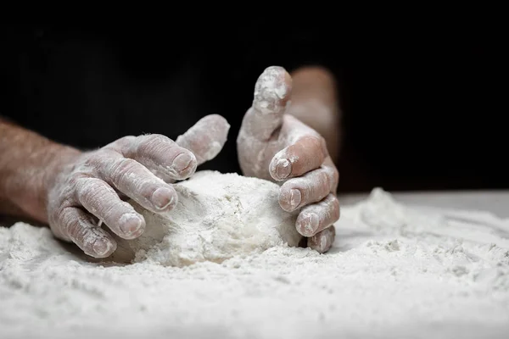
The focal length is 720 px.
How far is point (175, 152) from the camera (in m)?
0.60
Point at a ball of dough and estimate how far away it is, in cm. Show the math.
Position in the image: (212, 223)
Endpoints: (117, 247), (297, 211)
Apparent size = √((297 − 117)² + (247 − 211)²) = 184 px
Physical size ≈ 16.0 cm
Distance from the camera = focal length × physical size ÷ apparent size = 720 × 16.0 ÷ 184 = 62.6 cm
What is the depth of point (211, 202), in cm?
63.3
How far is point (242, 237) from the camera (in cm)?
61.4
